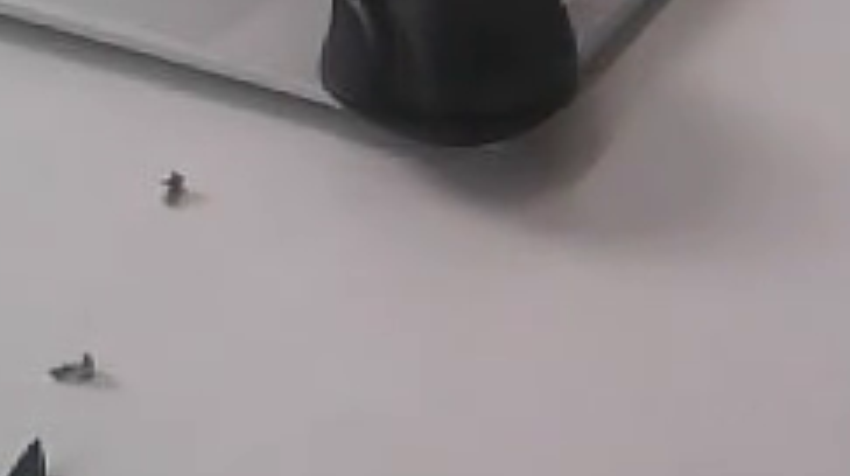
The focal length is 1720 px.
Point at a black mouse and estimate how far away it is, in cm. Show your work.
Pixel: (456, 50)
Endpoints: (329, 36), (570, 29)
Size in pixels = √((570 − 329)² + (36 − 29)²) = 241 px
Physical size ≈ 6.5 cm
Distance from the camera = focal length × physical size ÷ size in pixels = 1720 × 6.5 ÷ 241 = 46.4 cm
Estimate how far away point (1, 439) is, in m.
0.38
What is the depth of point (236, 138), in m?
0.48
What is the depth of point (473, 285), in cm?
42.7
